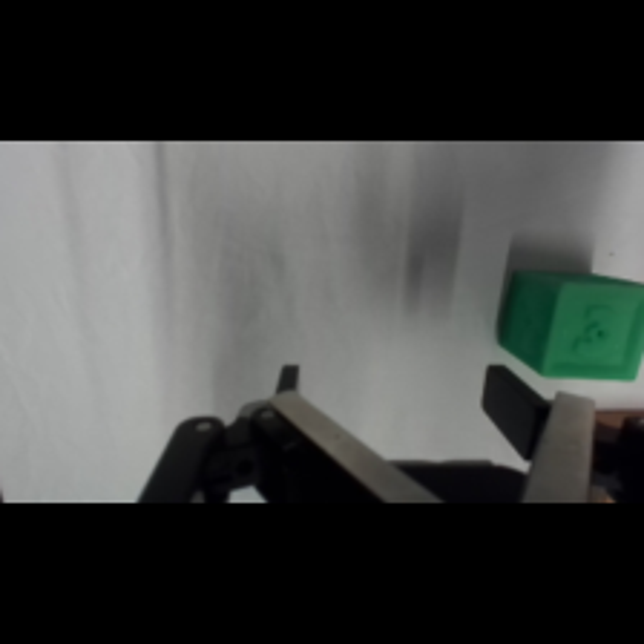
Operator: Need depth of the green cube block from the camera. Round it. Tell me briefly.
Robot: The camera depth at the green cube block is 0.20m.
